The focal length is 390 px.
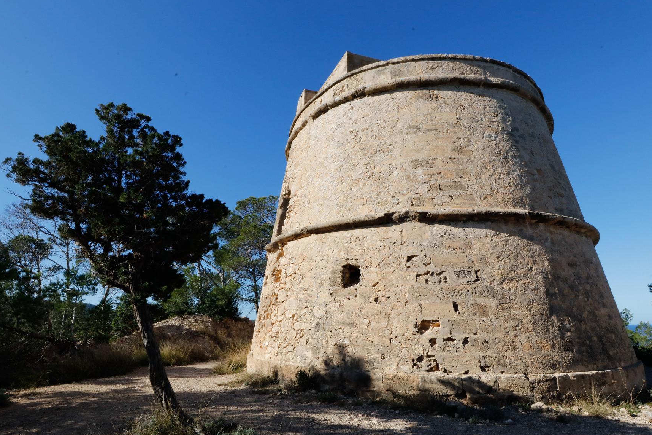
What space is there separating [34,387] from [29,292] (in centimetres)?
197

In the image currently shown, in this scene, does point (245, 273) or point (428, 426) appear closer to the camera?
point (428, 426)

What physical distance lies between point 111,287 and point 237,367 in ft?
10.0

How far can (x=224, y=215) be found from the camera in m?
5.64

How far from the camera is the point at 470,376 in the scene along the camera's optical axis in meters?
3.97

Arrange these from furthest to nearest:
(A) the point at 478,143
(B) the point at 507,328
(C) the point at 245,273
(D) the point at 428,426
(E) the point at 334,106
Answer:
1. (C) the point at 245,273
2. (E) the point at 334,106
3. (A) the point at 478,143
4. (B) the point at 507,328
5. (D) the point at 428,426

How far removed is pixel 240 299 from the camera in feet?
43.5

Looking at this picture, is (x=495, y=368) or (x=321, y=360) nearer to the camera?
(x=495, y=368)

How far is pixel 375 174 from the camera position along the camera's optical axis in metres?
5.19

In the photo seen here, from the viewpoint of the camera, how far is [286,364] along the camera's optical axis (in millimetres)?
5073

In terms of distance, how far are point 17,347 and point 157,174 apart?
365 centimetres

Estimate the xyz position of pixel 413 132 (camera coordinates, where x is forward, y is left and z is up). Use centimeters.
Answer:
(524, -118, 114)

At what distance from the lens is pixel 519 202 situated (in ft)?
15.8

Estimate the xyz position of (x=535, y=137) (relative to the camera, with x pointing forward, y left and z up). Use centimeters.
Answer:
(556, -301, 114)

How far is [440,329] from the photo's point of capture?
4201 mm

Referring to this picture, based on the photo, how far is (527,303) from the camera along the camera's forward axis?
425 centimetres

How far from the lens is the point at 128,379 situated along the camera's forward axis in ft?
20.9

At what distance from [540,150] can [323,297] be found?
369cm

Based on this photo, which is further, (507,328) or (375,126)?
(375,126)

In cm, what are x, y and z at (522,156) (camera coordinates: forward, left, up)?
(520, -265, 81)

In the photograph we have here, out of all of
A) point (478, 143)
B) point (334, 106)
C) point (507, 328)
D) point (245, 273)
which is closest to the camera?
point (507, 328)

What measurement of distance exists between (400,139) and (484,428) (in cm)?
350

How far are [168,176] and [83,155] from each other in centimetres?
90
